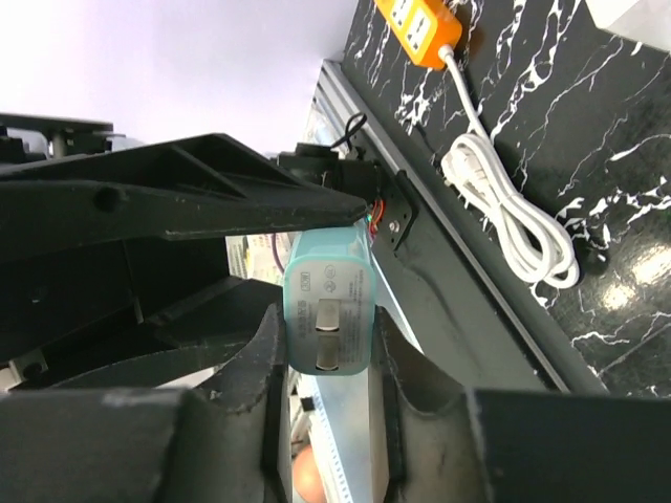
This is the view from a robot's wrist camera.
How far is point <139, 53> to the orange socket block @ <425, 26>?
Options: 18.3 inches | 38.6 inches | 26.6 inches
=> 18.3 inches
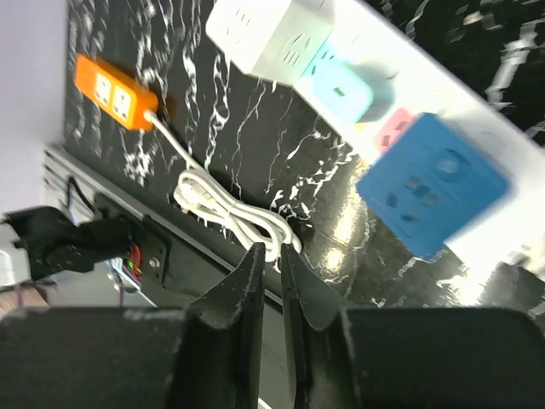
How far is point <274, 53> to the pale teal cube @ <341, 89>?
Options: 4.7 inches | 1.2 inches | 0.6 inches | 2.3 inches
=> 2.3 inches
